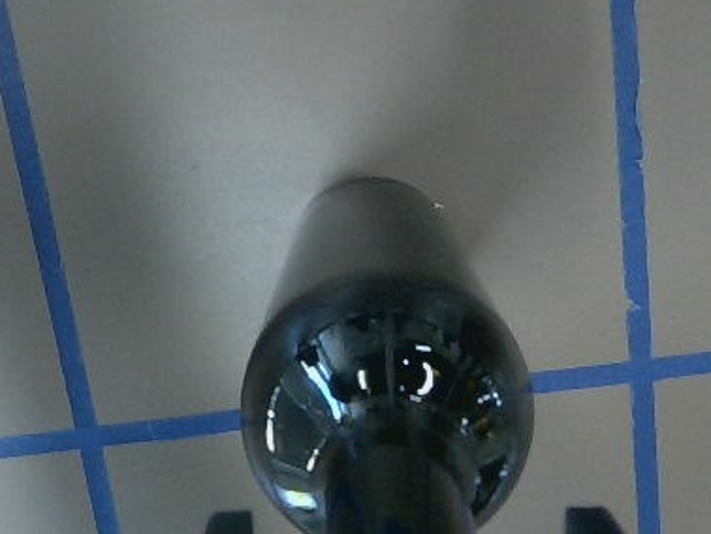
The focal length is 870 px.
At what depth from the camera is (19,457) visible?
0.387m

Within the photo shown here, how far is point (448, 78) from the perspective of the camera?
1.112 ft

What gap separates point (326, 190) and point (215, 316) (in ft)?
0.237

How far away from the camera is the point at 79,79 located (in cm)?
34.0

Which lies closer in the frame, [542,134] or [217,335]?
[542,134]

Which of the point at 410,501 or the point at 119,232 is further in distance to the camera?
the point at 119,232

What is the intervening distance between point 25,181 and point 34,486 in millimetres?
138

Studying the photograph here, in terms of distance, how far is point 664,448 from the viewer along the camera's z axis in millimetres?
383

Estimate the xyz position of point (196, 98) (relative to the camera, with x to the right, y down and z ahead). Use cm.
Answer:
(-6.3, -6.7, 34.2)

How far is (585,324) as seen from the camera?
0.367m

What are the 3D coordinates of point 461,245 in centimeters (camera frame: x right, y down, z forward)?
(4.2, -0.9, 34.8)

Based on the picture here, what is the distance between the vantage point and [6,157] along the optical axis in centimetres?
34.9

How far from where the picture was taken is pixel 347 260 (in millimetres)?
222

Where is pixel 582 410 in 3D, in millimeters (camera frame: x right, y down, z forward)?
(98, 62, 378)

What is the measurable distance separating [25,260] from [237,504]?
142mm

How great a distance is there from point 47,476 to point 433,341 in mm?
260

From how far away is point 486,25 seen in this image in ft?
1.093

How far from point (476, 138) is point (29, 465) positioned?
0.793 feet

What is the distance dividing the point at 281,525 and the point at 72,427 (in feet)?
0.335

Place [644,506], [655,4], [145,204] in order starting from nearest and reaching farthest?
[655,4] → [145,204] → [644,506]

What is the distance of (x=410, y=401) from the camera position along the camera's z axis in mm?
187

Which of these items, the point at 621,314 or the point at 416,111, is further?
the point at 621,314

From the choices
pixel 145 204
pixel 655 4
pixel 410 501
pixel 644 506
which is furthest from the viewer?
pixel 644 506
